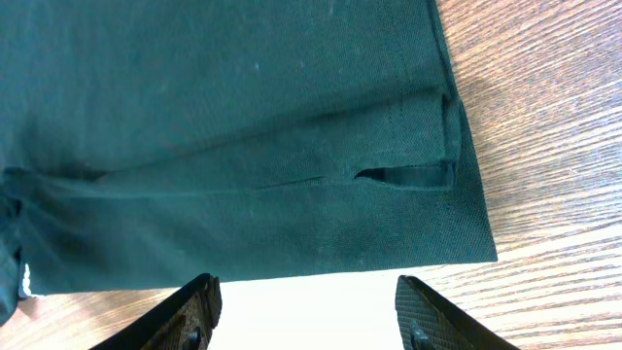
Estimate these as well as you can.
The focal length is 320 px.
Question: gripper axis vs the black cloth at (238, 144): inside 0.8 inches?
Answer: No

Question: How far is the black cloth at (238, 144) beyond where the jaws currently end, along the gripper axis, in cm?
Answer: 11.5 centimetres

